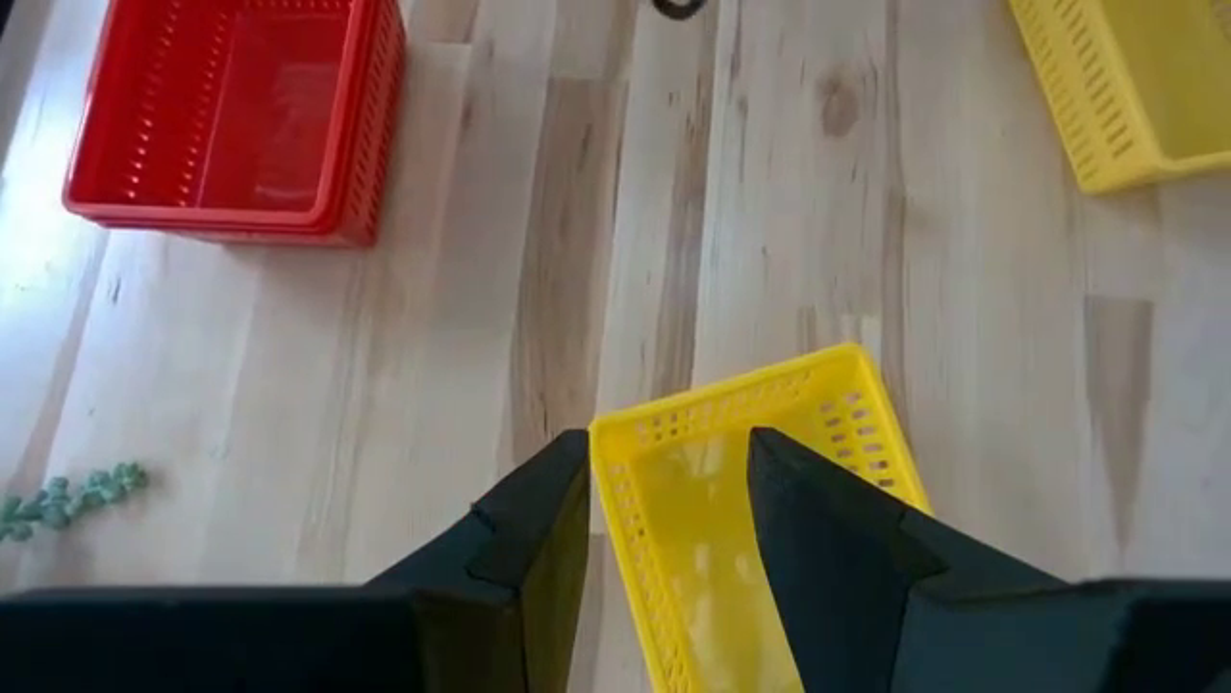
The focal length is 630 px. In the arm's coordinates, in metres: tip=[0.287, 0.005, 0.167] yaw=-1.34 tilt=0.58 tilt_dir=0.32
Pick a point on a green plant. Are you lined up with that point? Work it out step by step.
Green plant: at (62, 503)
Going straight down, the gripper lands at: (667, 484)
Offset right in the picture ≈ -0.288 m
Offset up in the picture ≈ -0.009 m
Picture right, in the arm's axes = (cos(yaw), sin(yaw)) = (cos(-1.34), sin(-1.34)) = (0.229, -0.973)
Picture up, in the arm's axes = (-sin(yaw), cos(yaw)) = (0.973, 0.229)
Move = offset right × picture right + offset up × picture up = -0.288 × (0.229, -0.973) + (-0.009) × (0.973, 0.229) = (-0.075, 0.278) m
Target = tip + move = (0.287, 0.005) + (-0.075, 0.278) = (0.212, 0.283) m
Length of the move = √((-0.075)² + 0.278²) = 0.288 m
Lined up (within 0.02 m)? 0.288 ≥ 0.02, so no
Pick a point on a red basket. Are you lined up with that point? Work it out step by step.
Red basket: at (237, 124)
Going straight down, the gripper lands at: (667, 484)
Offset right in the picture ≈ -0.220 m
Offset up in the picture ≈ 0.183 m
Picture right, in the arm's axes = (cos(yaw), sin(yaw)) = (cos(-1.34), sin(-1.34)) = (0.229, -0.973)
Picture up, in the arm's axes = (-sin(yaw), cos(yaw)) = (0.973, 0.229)
Move = offset right × picture right + offset up × picture up = -0.220 × (0.229, -0.973) + 0.183 × (0.973, 0.229) = (0.128, 0.256) m
Target = tip + move = (0.287, 0.005) + (0.128, 0.256) = (0.415, 0.261) m
Length of the move = √(0.128² + 0.256²) = 0.286 m
Lined up (within 0.02 m)? 0.286 ≥ 0.02, so no
